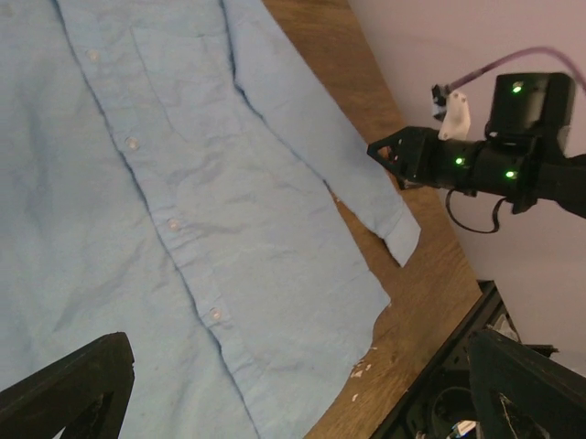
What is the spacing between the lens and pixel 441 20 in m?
0.67

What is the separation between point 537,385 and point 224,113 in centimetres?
39.9

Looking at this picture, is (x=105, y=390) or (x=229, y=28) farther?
(x=229, y=28)

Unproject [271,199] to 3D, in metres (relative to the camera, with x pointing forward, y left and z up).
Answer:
(0.417, 0.029, 0.026)

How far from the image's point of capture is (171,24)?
399 millimetres

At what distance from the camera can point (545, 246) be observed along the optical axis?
649 mm

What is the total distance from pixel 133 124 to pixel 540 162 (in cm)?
39.6

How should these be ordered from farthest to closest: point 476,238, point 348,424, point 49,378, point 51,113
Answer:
1. point 476,238
2. point 348,424
3. point 51,113
4. point 49,378

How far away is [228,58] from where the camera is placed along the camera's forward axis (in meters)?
0.44

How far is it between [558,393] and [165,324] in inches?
11.38

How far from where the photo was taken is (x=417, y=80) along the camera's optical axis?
2.369 feet

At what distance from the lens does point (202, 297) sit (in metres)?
0.33

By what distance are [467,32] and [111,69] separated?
23.91 inches

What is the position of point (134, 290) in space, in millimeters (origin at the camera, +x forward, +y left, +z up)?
(291, 133, -55)

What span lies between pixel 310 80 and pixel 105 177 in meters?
0.35

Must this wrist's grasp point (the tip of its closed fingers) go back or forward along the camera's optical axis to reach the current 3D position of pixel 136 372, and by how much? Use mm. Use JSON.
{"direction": "forward", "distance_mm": 180}

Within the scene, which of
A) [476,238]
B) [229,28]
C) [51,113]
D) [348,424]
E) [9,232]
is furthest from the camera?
[476,238]

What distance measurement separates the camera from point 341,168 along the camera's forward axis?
519 mm

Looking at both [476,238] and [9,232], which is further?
[476,238]

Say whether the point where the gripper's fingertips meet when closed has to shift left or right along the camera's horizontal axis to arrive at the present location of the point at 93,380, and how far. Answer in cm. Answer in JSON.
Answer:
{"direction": "left", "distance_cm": 4.5}

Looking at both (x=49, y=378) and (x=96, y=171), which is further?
(x=96, y=171)

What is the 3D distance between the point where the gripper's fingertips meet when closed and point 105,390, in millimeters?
47

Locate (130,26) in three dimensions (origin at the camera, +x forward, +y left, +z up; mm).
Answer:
(363, 170, 201)

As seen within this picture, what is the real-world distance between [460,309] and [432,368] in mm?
149

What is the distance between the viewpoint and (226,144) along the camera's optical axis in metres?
0.40

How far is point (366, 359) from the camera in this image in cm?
43.8

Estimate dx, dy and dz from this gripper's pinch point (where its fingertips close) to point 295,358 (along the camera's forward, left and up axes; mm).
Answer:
(274, 2, -106)
